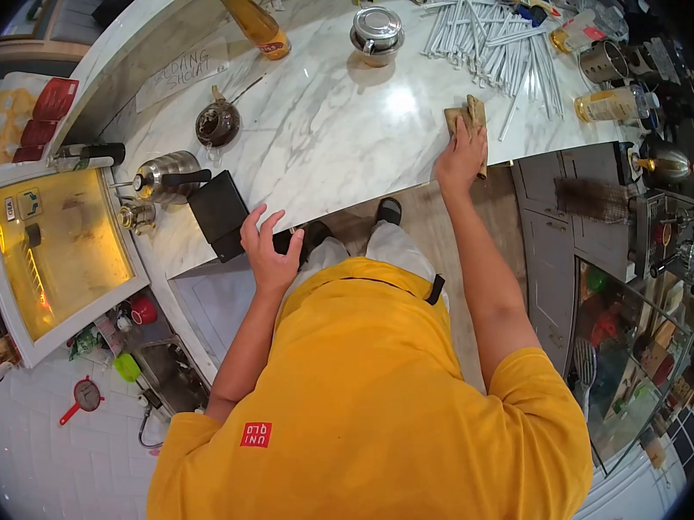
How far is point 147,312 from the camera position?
0.65m

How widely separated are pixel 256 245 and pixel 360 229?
3.525 feet

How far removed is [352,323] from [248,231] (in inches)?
9.45

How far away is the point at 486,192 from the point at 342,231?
82.0cm

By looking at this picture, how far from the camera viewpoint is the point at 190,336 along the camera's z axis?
2.276ft

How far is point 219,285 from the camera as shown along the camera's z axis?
35.09 inches

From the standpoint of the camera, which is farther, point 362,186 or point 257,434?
point 362,186

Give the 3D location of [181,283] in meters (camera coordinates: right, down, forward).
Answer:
(-0.489, 0.065, 0.681)

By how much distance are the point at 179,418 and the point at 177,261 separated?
483mm

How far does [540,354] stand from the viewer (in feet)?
0.79

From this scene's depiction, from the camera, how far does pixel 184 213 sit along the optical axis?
571mm

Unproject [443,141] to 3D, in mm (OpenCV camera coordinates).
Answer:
(198, -243, 482)

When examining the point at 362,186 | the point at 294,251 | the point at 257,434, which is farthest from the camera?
the point at 362,186

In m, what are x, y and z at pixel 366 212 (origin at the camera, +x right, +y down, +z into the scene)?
(0.102, -0.249, 1.371)

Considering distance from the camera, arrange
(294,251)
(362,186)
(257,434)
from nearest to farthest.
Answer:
1. (257,434)
2. (294,251)
3. (362,186)

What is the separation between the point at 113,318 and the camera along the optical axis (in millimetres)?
692

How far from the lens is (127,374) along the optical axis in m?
0.76

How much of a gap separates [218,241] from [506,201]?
1407mm

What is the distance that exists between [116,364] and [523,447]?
1291 millimetres

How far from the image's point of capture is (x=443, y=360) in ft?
1.02

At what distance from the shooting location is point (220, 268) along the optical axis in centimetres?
89.7
